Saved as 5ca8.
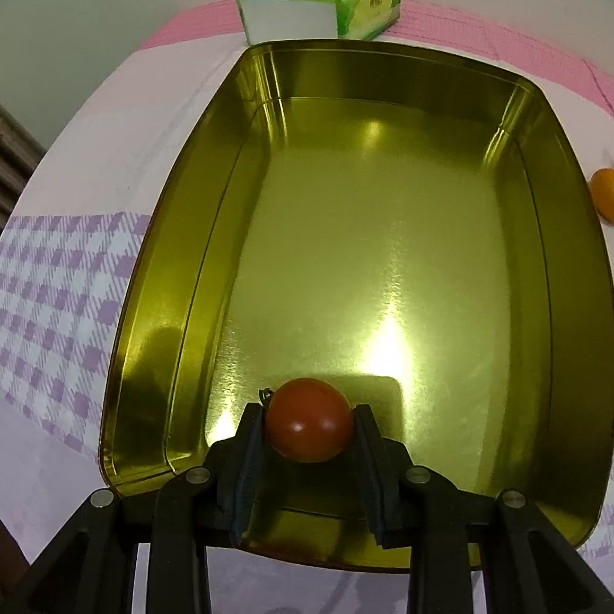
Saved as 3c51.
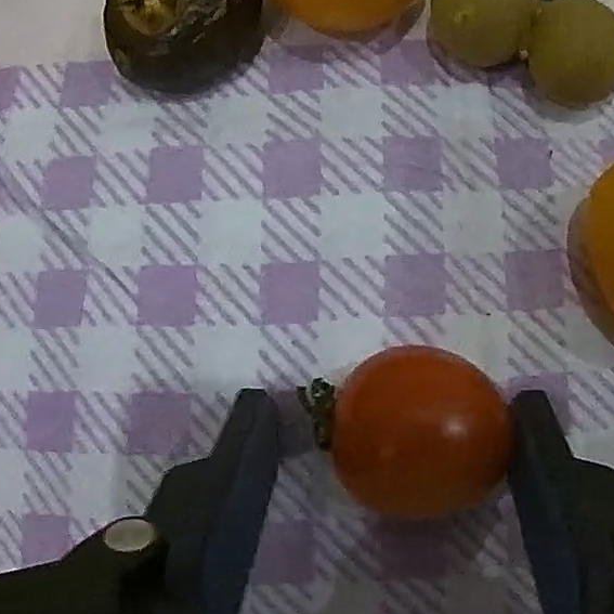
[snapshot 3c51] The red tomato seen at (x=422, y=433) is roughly 0.03 m across.
